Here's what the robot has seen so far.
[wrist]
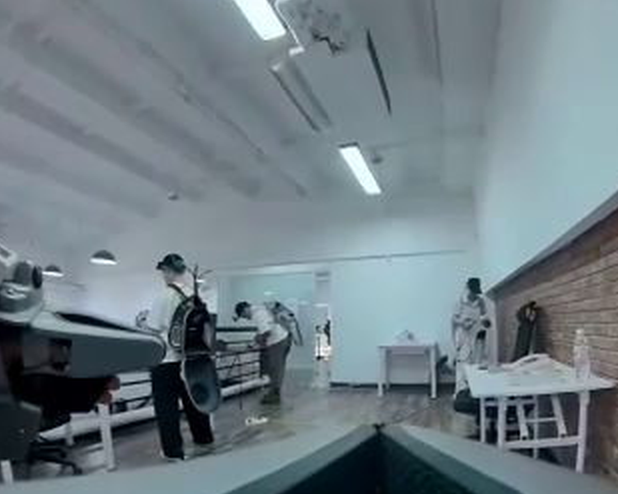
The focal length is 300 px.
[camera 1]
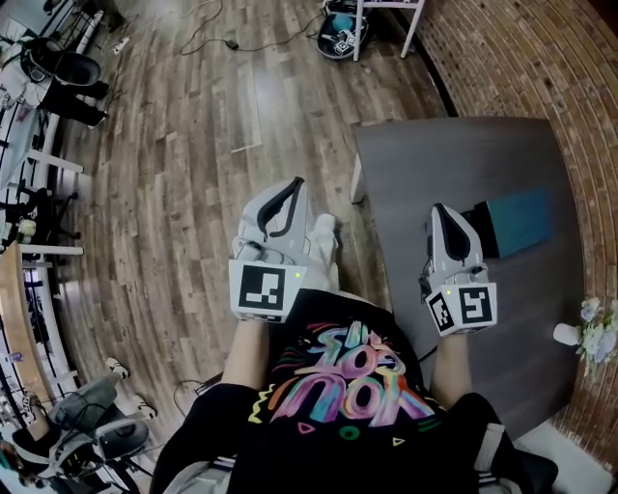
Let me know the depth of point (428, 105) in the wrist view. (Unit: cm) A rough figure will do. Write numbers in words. two hundred sixty-five centimetres
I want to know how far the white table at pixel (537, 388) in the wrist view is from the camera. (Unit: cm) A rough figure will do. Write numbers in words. eighty-five centimetres
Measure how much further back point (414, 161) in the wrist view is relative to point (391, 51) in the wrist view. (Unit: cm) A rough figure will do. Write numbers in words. one hundred forty-eight centimetres
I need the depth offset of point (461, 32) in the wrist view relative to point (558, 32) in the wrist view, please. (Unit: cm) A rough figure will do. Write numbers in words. ninety-seven centimetres
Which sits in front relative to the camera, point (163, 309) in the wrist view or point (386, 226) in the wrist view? point (163, 309) in the wrist view
